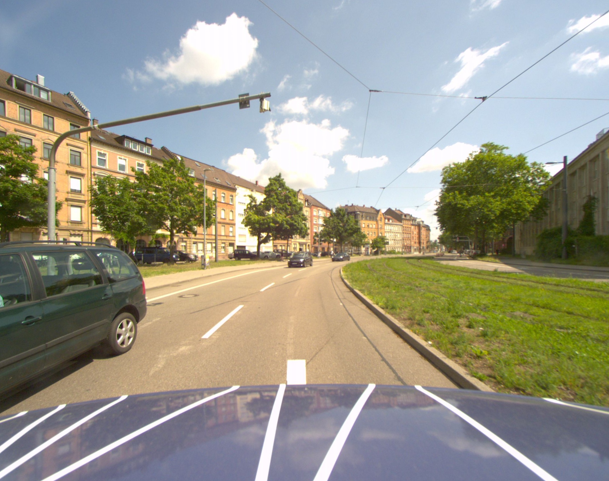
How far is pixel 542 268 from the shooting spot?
21.7m

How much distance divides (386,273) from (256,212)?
2610 cm

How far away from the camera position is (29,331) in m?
2.42

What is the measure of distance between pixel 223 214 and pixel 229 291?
43973mm

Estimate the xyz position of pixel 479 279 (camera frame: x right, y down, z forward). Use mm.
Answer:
(8608, 1990, 13879)

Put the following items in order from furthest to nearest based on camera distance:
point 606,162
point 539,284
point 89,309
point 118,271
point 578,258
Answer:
point 606,162
point 578,258
point 539,284
point 118,271
point 89,309

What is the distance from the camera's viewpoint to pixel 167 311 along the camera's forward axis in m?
7.59

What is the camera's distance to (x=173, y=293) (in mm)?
11316

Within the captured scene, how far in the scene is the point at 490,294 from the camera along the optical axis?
9.32 m

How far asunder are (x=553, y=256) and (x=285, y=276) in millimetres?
23971

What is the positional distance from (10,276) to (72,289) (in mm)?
993

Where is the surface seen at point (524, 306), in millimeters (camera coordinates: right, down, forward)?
(5855, 1792, 7567)

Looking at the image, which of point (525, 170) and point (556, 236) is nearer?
point (556, 236)

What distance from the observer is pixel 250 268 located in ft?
84.8

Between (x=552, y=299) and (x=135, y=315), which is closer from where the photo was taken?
(x=135, y=315)

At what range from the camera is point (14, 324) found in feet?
7.72

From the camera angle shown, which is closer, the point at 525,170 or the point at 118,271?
the point at 118,271

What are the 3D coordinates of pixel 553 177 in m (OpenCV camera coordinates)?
(33.29, -8.44, 39.21)

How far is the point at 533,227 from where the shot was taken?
58.9 metres

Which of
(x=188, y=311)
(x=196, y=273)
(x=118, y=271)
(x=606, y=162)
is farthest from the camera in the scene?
(x=606, y=162)

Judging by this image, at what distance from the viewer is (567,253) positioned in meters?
24.0

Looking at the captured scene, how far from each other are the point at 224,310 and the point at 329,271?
14556 millimetres

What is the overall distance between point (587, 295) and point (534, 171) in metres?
40.8
